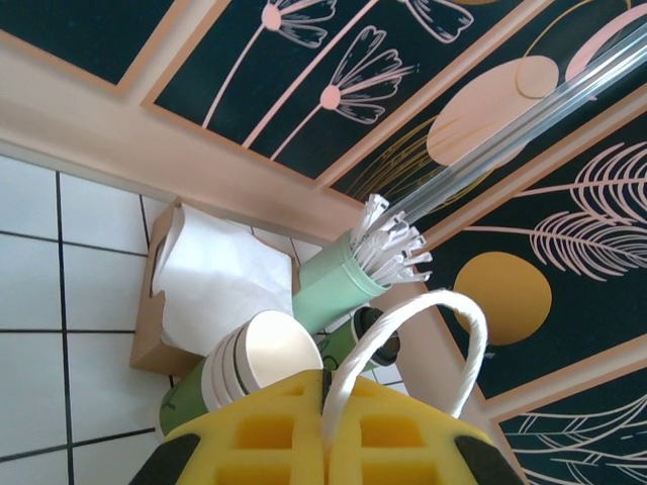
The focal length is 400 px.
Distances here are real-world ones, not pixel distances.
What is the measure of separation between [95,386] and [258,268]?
0.826 feet

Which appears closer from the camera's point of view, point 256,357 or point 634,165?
point 256,357

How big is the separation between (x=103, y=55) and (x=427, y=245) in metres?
0.68

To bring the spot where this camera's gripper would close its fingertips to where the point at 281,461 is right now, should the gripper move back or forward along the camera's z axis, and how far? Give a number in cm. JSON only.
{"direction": "back", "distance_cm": 3.5}

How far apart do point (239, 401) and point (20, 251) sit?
40.4cm

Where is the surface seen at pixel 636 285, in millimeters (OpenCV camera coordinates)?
(508, 66, 638)

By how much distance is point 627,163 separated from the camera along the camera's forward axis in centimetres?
67.4

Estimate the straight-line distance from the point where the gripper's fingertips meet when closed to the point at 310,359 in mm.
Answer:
273

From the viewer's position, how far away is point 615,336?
2.108 ft

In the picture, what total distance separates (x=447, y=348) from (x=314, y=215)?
0.38 meters

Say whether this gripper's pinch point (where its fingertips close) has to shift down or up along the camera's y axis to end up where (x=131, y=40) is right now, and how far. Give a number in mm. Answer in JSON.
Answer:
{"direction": "up", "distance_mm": 243}

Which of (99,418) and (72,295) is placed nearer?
(99,418)

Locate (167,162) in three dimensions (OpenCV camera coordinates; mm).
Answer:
(-214, -114, 552)

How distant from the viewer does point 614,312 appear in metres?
0.65

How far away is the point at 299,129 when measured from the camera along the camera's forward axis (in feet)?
1.94

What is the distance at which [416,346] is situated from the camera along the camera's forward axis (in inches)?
32.89

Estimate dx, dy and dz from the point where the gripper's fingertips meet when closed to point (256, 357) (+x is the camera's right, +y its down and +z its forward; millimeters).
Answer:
(-52, 53, 215)

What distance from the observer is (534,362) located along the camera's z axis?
2.317 ft

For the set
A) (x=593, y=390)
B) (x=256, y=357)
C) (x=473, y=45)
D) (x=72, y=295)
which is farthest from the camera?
(x=593, y=390)

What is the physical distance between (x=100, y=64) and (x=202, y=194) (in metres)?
0.25

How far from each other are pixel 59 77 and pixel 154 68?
94mm

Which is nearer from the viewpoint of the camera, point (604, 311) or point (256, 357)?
point (256, 357)

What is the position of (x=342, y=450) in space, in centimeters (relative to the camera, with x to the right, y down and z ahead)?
(0.3, 3.1, 6.0)

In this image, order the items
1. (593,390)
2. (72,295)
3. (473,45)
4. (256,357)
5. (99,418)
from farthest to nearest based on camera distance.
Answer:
(593,390) → (473,45) → (72,295) → (99,418) → (256,357)

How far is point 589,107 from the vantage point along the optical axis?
2.369 feet

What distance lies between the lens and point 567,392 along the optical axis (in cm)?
66.8

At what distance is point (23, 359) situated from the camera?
32.9 cm
